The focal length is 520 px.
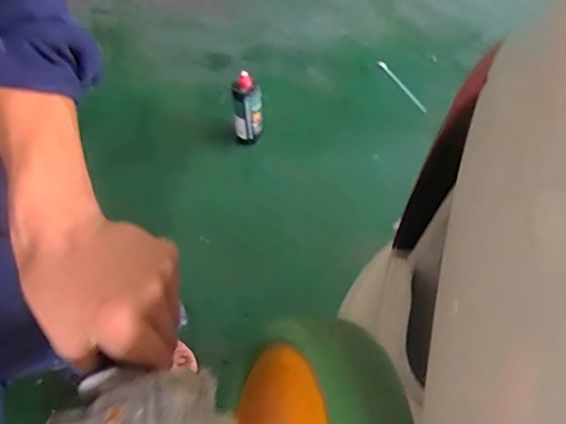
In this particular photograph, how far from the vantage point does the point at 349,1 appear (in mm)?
2068

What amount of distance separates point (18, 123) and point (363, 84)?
1569 mm

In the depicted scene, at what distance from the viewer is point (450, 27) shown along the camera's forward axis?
186.3cm

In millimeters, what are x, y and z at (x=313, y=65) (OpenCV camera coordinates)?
(107, -509, 1789)

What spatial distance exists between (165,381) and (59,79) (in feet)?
0.75

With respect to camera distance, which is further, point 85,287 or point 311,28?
point 311,28

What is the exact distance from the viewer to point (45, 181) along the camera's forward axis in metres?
0.33

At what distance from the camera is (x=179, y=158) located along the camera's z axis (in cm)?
184.8

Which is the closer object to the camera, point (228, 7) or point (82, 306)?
point (82, 306)

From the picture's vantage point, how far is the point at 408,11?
193.1 centimetres

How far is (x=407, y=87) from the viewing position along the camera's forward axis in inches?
68.99

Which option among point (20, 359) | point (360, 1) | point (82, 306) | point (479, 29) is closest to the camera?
point (82, 306)

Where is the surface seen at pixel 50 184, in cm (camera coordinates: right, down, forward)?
(-14.9, -1.8, 33.1)

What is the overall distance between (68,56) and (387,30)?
5.721 feet

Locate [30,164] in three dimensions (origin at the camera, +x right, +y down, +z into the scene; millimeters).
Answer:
(-161, -31, 328)

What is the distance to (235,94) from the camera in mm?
1431

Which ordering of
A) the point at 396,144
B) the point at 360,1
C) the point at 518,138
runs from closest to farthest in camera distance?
the point at 518,138 → the point at 396,144 → the point at 360,1

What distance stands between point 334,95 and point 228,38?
49.5 cm

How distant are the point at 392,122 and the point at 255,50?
564 millimetres

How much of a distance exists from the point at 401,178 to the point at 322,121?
0.37 meters

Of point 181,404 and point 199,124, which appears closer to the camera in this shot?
point 181,404

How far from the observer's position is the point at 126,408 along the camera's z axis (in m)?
0.26

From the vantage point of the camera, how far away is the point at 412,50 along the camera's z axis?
184.4cm
